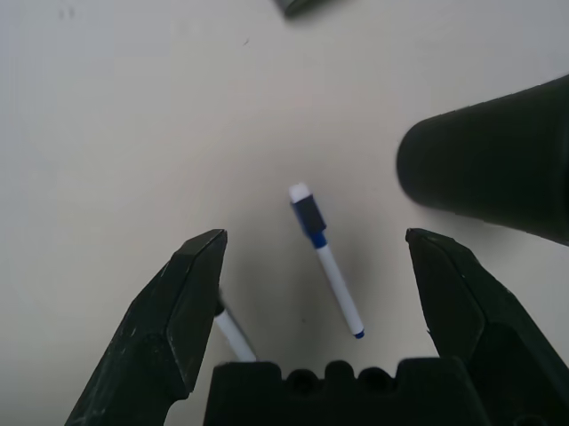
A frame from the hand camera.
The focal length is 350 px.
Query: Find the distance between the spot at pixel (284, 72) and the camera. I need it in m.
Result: about 0.195 m
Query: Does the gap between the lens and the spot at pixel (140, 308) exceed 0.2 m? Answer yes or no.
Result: no
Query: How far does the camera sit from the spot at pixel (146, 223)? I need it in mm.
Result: about 183 mm
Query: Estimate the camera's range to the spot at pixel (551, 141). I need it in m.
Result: about 0.123 m
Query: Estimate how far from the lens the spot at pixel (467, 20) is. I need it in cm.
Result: about 22.5 cm
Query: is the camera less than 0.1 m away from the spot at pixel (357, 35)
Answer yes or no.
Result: no
